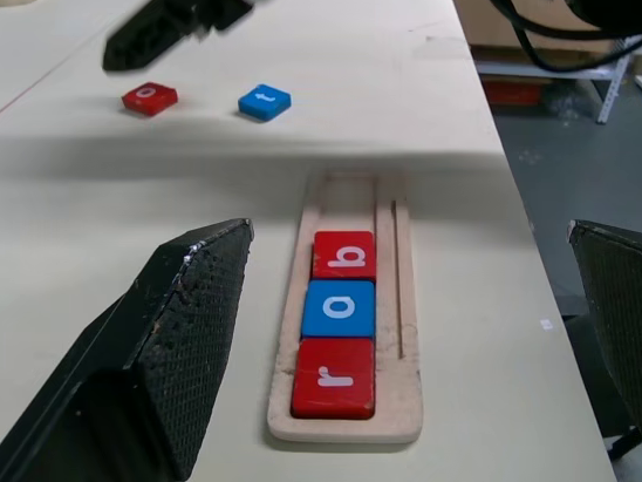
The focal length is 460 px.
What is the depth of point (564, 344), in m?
0.21
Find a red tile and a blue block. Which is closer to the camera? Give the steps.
Red tile: at (334, 382), depth ≈ 18.1 cm
Blue block: at (339, 306), depth ≈ 20.9 cm
Comparison: 18.1 < 20.9
Answer: red tile
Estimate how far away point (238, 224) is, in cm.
9.4
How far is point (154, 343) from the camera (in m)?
0.06
